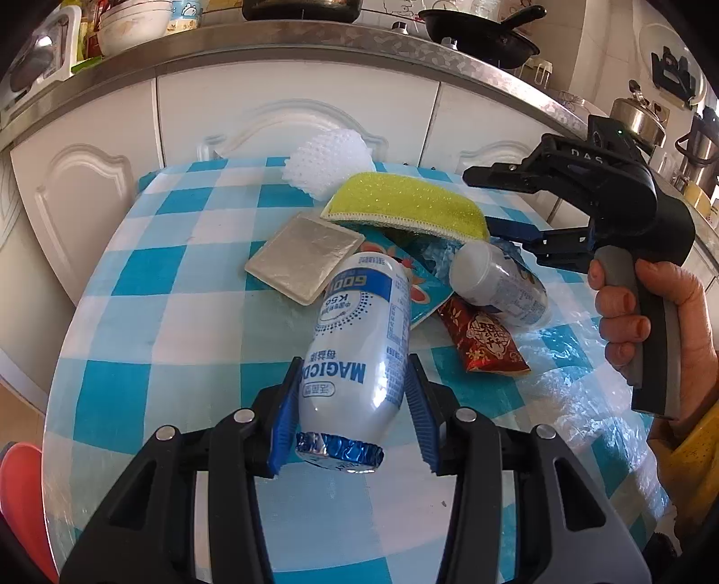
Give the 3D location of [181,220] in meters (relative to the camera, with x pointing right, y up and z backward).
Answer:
(-0.166, 0.070, -0.218)

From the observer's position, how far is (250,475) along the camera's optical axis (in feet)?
0.178

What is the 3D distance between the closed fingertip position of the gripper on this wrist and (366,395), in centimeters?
4.2

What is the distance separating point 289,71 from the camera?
0.266 m

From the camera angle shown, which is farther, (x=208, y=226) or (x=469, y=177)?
(x=208, y=226)

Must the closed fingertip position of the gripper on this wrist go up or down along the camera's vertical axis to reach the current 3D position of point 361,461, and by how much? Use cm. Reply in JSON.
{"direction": "down", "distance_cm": 2.0}

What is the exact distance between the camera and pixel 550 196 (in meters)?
0.511

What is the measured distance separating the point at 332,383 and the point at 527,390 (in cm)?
14.8

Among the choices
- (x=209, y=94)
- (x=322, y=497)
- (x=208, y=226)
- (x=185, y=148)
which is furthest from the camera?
(x=185, y=148)

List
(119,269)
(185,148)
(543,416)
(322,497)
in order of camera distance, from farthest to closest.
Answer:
(185,148)
(119,269)
(543,416)
(322,497)

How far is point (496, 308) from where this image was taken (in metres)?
0.169

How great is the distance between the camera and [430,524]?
0.309 ft

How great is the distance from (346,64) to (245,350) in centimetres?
36.5

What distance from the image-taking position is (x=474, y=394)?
5.88 inches

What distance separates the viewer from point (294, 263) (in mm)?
178

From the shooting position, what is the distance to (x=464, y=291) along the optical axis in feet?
0.529

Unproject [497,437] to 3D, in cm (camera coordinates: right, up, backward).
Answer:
(3.9, -4.0, -6.1)

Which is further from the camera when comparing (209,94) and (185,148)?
(185,148)

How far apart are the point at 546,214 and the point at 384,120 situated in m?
0.488

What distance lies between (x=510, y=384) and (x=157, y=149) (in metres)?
0.499

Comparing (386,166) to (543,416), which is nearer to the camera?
(543,416)

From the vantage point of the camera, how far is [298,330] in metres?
0.161

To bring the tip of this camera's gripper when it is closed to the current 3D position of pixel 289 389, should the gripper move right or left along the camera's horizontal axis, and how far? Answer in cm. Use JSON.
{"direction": "left", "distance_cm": 2.3}

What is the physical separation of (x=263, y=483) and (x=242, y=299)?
0.371 ft

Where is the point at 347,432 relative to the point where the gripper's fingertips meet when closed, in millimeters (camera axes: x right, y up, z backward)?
(-3, -11, 48)

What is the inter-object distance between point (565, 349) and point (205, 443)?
0.856ft

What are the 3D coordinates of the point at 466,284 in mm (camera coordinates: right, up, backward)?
(67, 6, -158)
